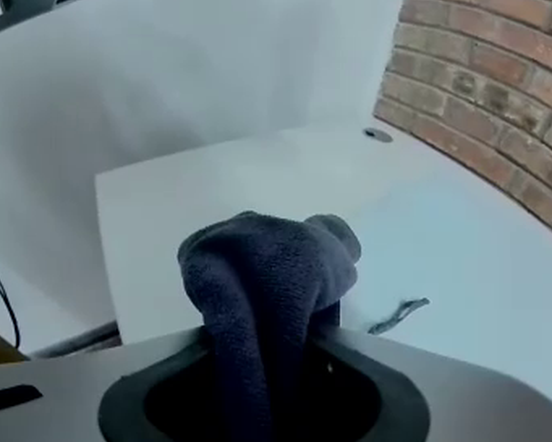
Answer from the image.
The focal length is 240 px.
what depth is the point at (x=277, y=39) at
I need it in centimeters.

34.2 cm

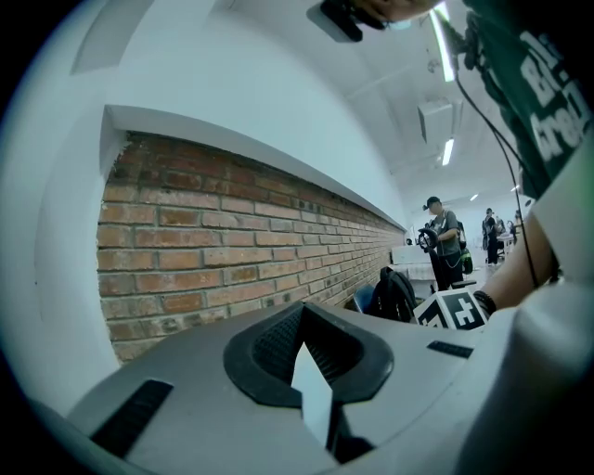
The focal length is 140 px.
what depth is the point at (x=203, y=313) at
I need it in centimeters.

32.0 cm

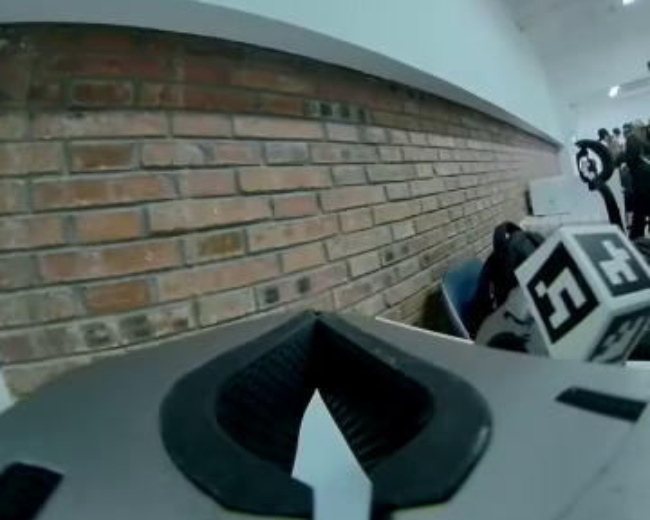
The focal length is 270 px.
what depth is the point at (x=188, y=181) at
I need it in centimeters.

43.9 cm

